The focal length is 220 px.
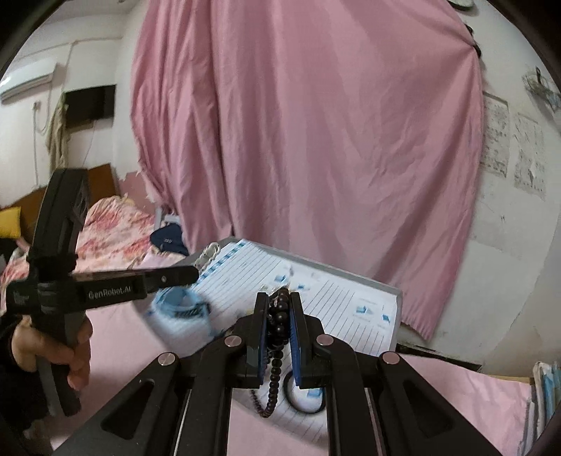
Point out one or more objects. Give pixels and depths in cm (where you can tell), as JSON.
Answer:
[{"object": "tray", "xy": [393, 291], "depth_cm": 28.6}, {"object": "black hair tie", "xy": [302, 403]}, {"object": "floral bed", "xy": [112, 232], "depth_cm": 120.4}, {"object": "dark bead necklace", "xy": [276, 346]}]

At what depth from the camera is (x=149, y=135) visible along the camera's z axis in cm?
105.1

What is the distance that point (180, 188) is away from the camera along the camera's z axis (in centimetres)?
75.5

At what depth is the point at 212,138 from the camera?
0.728 m

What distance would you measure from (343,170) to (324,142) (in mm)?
114

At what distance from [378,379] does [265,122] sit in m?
0.838

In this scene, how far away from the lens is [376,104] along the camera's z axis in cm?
47.1

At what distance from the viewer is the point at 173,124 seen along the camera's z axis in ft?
2.435

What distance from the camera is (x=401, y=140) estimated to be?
0.484m

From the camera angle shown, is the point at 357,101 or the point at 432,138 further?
the point at 357,101

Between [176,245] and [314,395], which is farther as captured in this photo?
[176,245]

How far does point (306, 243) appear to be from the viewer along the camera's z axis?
0.852 meters

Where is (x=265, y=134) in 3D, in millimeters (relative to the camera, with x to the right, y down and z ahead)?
(-43, -417, 742)

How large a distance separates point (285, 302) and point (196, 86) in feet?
2.975

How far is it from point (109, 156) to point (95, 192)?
44.9 centimetres

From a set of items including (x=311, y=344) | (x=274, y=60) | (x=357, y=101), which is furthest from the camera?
(x=274, y=60)

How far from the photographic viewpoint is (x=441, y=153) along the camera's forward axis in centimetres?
43.4

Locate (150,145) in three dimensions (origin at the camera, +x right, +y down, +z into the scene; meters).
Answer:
(-0.788, -0.612, 1.073)
